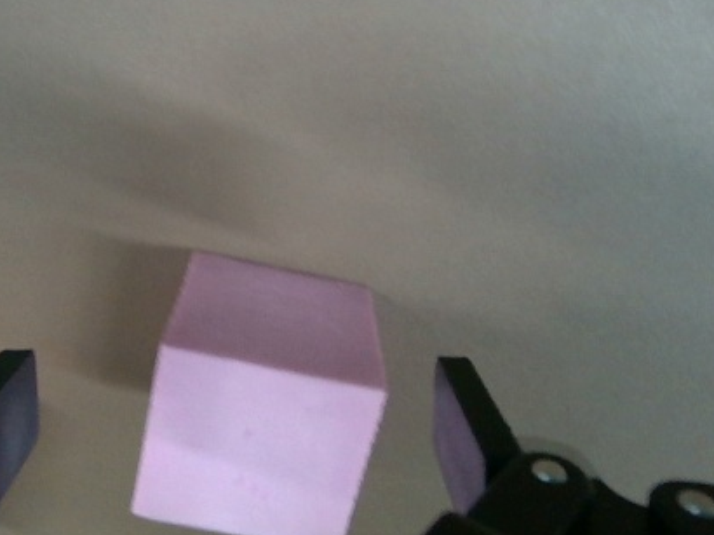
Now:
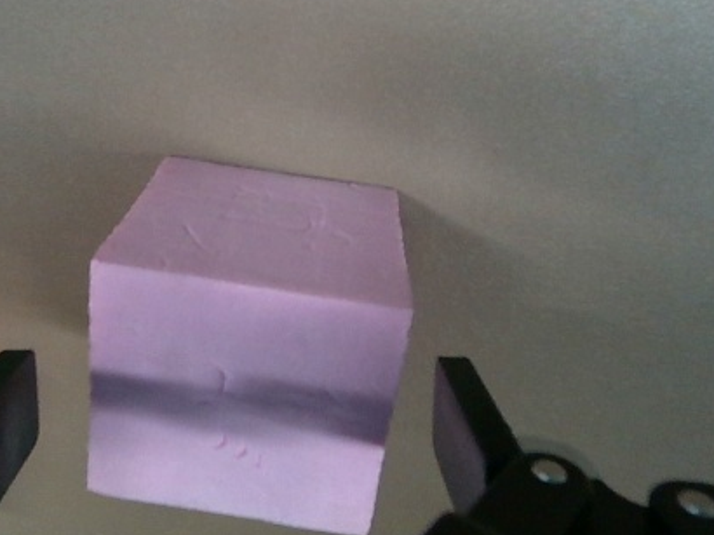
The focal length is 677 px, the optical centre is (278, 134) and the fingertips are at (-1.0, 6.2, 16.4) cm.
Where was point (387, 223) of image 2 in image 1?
[365, 319]
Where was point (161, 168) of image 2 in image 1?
[192, 262]
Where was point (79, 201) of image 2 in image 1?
[120, 279]
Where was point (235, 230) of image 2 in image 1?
[256, 322]
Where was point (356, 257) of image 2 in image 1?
[344, 347]
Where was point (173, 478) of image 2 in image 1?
[198, 506]
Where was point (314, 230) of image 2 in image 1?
[312, 324]
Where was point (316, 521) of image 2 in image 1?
out of view
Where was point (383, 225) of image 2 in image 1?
[363, 320]
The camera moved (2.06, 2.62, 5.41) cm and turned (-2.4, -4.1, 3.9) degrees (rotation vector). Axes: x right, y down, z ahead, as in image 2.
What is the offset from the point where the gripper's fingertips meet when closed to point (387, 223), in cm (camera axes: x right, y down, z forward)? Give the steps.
Match in image 1: (365, 319)
Lens distortion: small
With the camera's turn undone = (365, 319) rotated by (2.4, 4.1, -3.9) degrees = (425, 283)
Disparity in y = 283 - 223 = 60 px
Pixels from centre = 283 - 134 = 149 px
Depth = (focal length * move down - pixels from centre * move ahead) / disparity = (677 * 2.62 - 149 * 5.41) / 60 = (1773.74 - 806.09) / 60 = 967.65 / 60 = 16.1 cm
Right of the camera = (x - centre x) * depth / focal length = (387 - 278) * 16.1 / 677 = 2.6 cm
Down from the camera = (y - centre y) * depth / focal length = (223 - 134) * 16.1 / 677 = 2.1 cm
Offset = (right, down, depth) - fingertips = (2.6, 2.1, 16.1) - (-1.0, 6.2, 16.4) = (3.6, -4.1, -0.3) cm
Would closing now pinch that exact spot? no
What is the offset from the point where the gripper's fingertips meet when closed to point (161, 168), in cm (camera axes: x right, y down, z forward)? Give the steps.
Match in image 1: (192, 262)
Lens distortion: small
With the camera's turn undone = (192, 262) rotated by (2.4, 4.1, -3.9) degrees = (249, 236)
Disparity in x = 249 - 161 = 88 px
Pixels from centre = 249 - 278 = -29 px
Depth = (focal length * move right - pixels from centre * move ahead) / disparity = (677 * 2.06 - (-29) * 5.41) / 88 = (1394.62 - (-156.89)) / 88 = 1551.51 / 88 = 17.6 cm
Right of the camera = (x - centre x) * depth / focal length = (161 - 278) * 17.6 / 677 = -3.0 cm
Down from the camera = (y - centre y) * depth / focal length = (168 - 134) * 17.6 / 677 = 0.9 cm
Offset = (right, down, depth) - fingertips = (-3.0, 0.9, 17.6) - (-1.0, 6.2, 16.4) = (-2.0, -5.3, 1.2) cm
Would closing now pinch that exact spot? no
